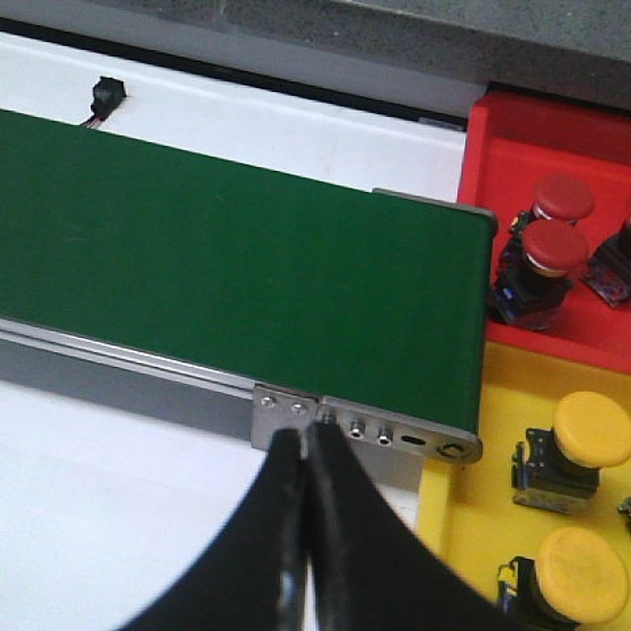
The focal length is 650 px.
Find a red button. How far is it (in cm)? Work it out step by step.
Position in the image: (563, 197)
Endpoints: (534, 197), (592, 197)
Span in pixels = 592 - 534 = 58 px
Actual span ~ 3.5 cm
Distance = focal length * actual span / span in pixels = 650 * 3.5 / 58 = 39.2 cm
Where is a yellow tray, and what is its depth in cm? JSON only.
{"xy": [472, 525], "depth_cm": 34.8}
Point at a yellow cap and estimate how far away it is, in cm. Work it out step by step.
Position in the image: (581, 575)
Endpoints: (537, 575), (627, 575)
Span in pixels = 627 - 537 = 90 px
Actual span ~ 3.6 cm
Distance = focal length * actual span / span in pixels = 650 * 3.6 / 90 = 26.0 cm
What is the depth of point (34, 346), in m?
0.336
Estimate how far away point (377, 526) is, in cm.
7.9
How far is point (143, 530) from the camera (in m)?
0.337
